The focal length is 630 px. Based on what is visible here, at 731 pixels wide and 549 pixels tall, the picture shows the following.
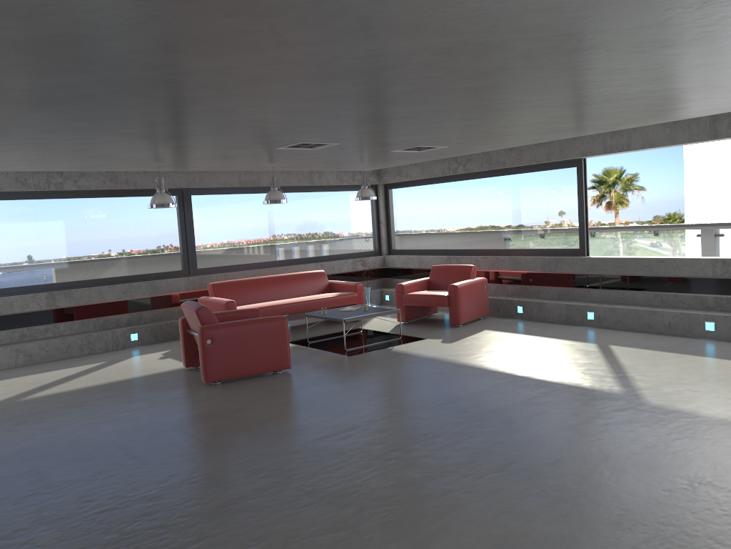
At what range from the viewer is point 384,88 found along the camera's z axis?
4.45 meters

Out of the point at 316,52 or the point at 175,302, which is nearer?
the point at 316,52

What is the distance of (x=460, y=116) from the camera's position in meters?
5.92

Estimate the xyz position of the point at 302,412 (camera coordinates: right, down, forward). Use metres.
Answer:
(-0.59, 1.27, 5.87)

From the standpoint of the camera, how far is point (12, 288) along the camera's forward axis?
917 cm

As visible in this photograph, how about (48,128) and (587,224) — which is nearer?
(48,128)

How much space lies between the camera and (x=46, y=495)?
14.2 ft

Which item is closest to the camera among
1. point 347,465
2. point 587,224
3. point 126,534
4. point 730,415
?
point 126,534

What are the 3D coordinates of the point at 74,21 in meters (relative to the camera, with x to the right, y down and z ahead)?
(-1.23, -1.07, 2.68)

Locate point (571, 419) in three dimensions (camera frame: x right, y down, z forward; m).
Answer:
(1.68, 1.19, 5.18)

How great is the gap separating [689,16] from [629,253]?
29.8 ft

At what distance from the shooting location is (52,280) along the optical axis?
9.54 m

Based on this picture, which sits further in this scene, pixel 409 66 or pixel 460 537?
pixel 409 66

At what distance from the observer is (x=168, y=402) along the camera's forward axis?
648 cm

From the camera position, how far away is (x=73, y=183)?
31.3 ft

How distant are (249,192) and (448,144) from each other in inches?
178

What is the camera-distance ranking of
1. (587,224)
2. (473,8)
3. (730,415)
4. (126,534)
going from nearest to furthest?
(473,8) → (126,534) → (730,415) → (587,224)

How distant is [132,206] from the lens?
10242mm

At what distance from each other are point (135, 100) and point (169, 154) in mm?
3218

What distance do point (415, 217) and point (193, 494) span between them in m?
9.18

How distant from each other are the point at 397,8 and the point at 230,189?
28.9ft

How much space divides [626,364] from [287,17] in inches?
219

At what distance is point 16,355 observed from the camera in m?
8.85
